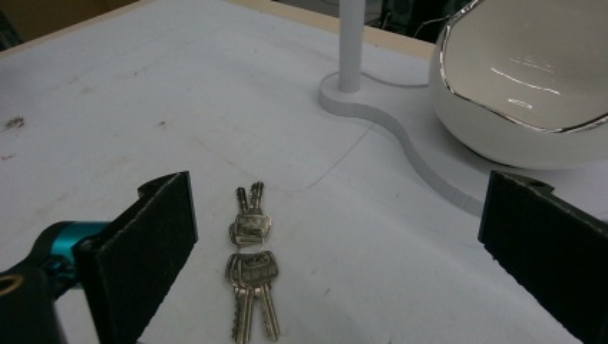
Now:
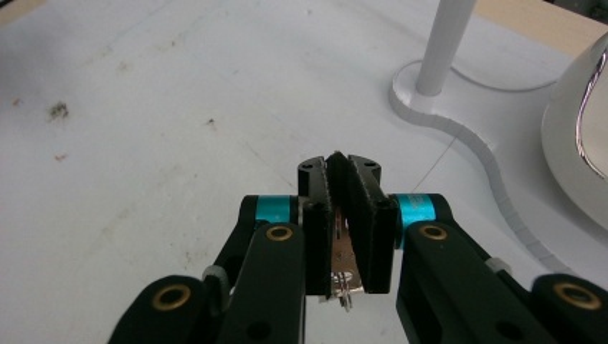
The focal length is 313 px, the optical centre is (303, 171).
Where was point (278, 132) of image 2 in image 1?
[223, 127]
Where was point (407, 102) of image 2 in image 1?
[332, 97]
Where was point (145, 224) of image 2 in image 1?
[84, 203]
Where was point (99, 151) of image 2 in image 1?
[49, 150]
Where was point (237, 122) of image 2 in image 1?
[186, 122]
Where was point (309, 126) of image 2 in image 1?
[250, 122]
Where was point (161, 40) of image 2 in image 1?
[125, 72]
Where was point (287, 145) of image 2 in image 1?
[230, 136]
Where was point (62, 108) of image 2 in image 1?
[19, 120]
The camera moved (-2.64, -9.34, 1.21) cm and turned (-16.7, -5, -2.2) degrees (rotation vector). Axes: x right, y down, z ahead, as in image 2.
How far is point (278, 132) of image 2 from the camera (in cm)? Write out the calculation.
Same point in image 1: (223, 127)
Lens distortion: small
With the camera's turn undone = (223, 127) rotated by (16.7, 5, 2.2) degrees = (250, 26)
Disparity in y = 26 - 132 = -106 px
Pixels from centre = 26 - 171 = -145 px
Depth = (focal length · move down - pixels from centre · move ahead) / disparity = (313 · (-9.34) - (-145) · 1.21) / (-106) = (-2923.42 - (-175.45)) / (-106) = -2747.97 / (-106) = 25.9 cm
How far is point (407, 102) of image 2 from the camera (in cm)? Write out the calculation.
Same point in image 1: (332, 97)
Lens distortion: small
With the camera's turn undone = (332, 97) rotated by (16.7, 5, 2.2) degrees = (371, -10)
Disparity in y = -10 - 102 = -112 px
Pixels from centre = -10 - 171 = -181 px
Depth = (focal length · move down - pixels from centre · move ahead) / disparity = (313 · (-9.34) - (-181) · 1.21) / (-112) = (-2923.42 - (-219.01)) / (-112) = -2704.41 / (-112) = 24.1 cm
